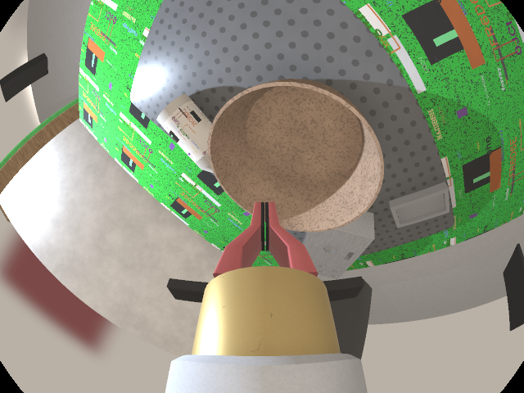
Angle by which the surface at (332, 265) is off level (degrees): 1
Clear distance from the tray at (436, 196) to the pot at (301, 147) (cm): 9.3
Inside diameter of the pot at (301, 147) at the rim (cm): 20.0
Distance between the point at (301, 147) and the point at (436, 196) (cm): 25.0
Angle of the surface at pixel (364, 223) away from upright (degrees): 0
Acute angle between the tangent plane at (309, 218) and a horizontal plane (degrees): 83
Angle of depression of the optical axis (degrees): 40
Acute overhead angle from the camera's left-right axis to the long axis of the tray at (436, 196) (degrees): 43
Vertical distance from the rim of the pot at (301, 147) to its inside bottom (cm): 8.3
